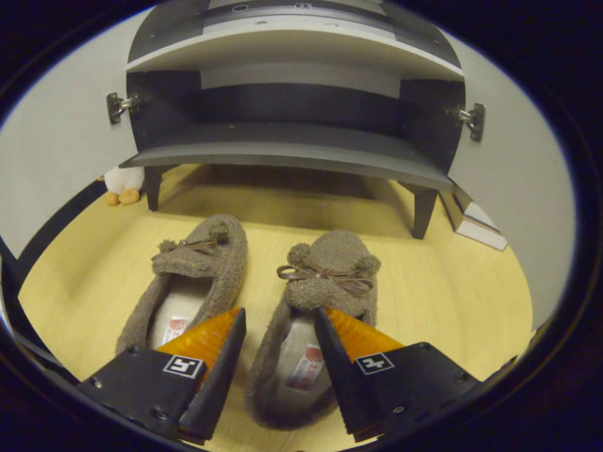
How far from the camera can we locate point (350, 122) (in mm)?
371

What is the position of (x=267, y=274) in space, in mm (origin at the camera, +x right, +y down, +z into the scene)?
(-35, 59, 209)

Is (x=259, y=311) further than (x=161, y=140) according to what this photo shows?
No

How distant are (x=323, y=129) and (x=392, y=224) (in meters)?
0.210

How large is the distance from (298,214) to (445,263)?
0.235m

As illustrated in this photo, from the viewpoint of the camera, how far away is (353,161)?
0.646 feet

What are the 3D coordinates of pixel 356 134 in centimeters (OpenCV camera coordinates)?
(10.0, -17.8, 30.9)

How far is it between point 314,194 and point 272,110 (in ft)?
0.779

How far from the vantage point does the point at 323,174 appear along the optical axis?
40.5 centimetres

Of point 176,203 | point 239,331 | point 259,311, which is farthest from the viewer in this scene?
point 176,203

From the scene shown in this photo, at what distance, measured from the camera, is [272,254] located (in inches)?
9.12

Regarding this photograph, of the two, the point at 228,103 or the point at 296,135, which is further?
the point at 228,103

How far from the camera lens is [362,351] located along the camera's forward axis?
0.081 meters

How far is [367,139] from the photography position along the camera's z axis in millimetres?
290

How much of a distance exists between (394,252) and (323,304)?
15.5 cm

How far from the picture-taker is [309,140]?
246mm

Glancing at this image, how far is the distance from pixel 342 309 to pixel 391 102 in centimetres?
44.6

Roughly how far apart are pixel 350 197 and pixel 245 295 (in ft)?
0.825

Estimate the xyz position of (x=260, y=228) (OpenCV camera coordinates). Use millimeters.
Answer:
(-54, 3, 266)

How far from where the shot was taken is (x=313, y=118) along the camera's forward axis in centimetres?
37.5

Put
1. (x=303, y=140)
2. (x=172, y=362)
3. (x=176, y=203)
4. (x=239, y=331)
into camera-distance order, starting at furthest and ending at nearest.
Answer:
(x=176, y=203), (x=303, y=140), (x=239, y=331), (x=172, y=362)

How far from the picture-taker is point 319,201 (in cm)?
32.6

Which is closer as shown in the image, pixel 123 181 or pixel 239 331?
pixel 239 331
